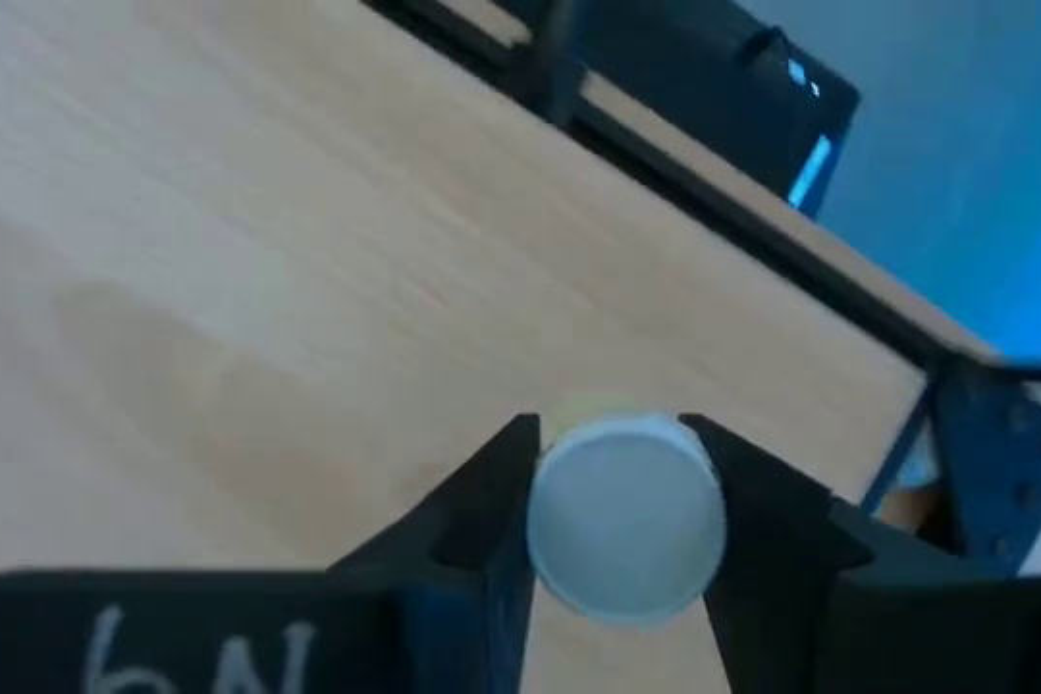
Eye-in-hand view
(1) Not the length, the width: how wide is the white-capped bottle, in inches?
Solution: 1.0
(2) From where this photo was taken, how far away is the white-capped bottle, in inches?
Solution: 3.1
